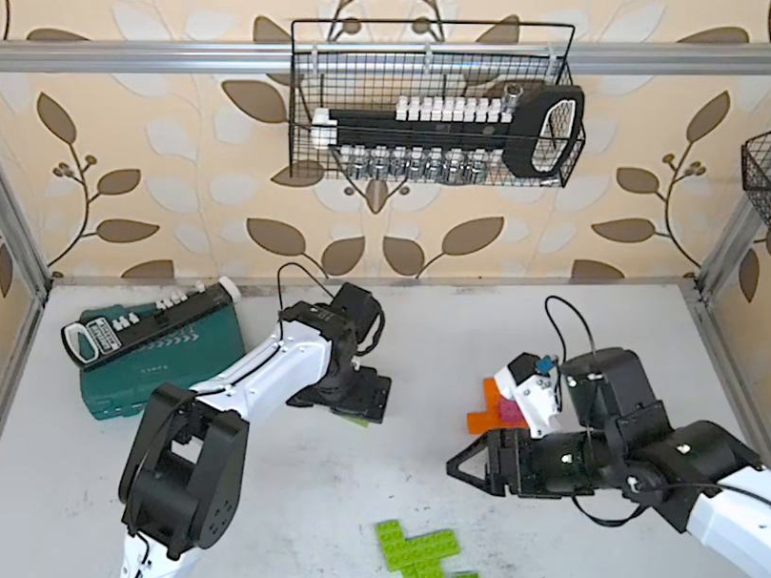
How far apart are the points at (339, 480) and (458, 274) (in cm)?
46.7
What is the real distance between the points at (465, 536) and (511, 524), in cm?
6.7
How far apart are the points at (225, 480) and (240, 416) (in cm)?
5.7
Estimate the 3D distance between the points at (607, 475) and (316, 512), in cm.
46.2
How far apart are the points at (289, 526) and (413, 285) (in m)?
0.504
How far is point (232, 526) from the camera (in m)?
0.654
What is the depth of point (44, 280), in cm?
124.8
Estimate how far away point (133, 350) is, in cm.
106.3
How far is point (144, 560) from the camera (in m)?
0.621
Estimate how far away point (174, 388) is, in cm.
62.6
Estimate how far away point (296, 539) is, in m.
0.935
